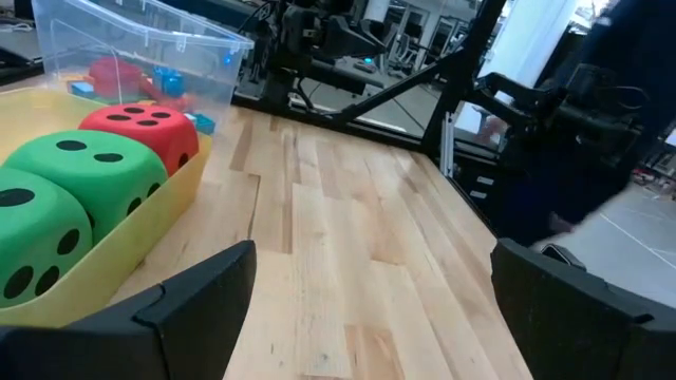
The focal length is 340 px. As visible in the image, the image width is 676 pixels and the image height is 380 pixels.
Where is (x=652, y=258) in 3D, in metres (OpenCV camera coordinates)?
(2.790, 0.582, 3.036)

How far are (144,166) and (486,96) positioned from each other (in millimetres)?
754

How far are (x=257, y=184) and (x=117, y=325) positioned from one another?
0.393m

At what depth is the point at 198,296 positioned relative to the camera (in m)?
0.073

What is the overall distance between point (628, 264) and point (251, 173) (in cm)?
343.0

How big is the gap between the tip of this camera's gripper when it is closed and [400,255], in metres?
0.302

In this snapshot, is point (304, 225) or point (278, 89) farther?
point (278, 89)

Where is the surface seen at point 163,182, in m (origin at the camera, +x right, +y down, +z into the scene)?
(-0.144, -0.009, 0.277)

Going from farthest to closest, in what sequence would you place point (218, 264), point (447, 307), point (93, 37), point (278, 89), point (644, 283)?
1. point (644, 283)
2. point (278, 89)
3. point (93, 37)
4. point (447, 307)
5. point (218, 264)

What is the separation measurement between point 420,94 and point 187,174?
2.099 ft

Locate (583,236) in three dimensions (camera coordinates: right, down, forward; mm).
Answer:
(2141, 386, 2992)

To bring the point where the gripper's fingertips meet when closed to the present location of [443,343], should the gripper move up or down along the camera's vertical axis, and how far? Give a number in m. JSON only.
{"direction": "down", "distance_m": 0.114}

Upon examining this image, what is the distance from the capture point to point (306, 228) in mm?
392

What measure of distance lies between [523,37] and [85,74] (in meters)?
4.343

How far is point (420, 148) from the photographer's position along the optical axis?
79.1 cm

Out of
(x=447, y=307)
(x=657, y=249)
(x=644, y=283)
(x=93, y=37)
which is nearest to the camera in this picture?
(x=447, y=307)

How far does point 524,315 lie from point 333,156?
1.744ft

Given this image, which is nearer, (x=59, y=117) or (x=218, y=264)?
(x=218, y=264)

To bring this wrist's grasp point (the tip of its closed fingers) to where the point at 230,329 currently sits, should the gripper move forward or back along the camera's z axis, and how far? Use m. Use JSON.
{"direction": "back", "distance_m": 0.021}

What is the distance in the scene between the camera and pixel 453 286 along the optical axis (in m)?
0.381

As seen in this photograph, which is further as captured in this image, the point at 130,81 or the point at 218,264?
the point at 130,81

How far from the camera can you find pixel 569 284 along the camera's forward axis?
7.2 centimetres

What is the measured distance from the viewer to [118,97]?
0.415 metres

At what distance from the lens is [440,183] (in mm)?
663

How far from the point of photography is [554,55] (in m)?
3.780

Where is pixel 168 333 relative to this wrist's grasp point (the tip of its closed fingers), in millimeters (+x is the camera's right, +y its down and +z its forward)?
(-42, 7, -46)

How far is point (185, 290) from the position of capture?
7.2 cm
